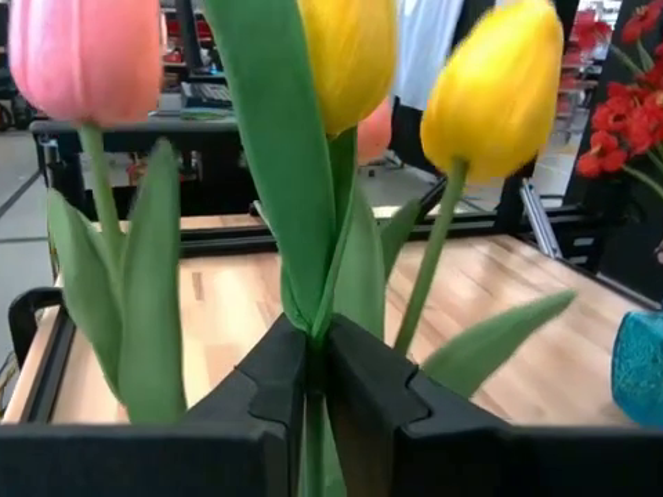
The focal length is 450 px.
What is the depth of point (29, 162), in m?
4.299
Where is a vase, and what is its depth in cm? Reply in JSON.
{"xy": [660, 370], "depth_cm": 37.8}
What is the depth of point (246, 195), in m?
1.030
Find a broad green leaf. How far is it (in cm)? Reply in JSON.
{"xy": [151, 367], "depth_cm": 12.4}
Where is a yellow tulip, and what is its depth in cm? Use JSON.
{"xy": [488, 116], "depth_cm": 12.3}
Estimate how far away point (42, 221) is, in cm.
301.4
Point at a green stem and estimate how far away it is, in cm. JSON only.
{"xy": [460, 166], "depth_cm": 13.4}
